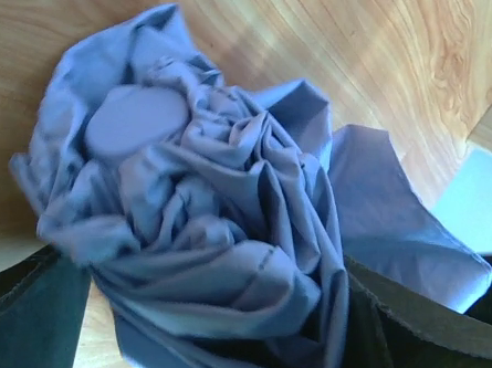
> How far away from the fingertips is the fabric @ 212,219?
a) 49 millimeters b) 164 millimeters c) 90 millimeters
a
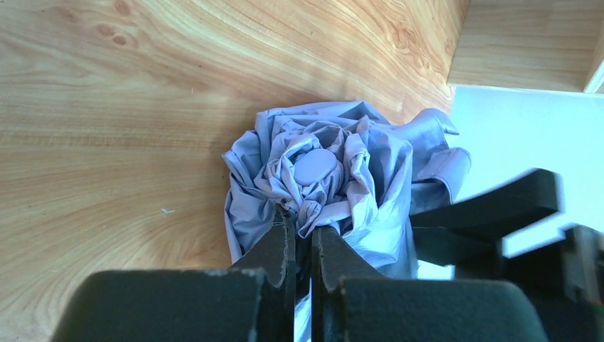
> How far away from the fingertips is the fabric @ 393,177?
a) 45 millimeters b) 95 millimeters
a
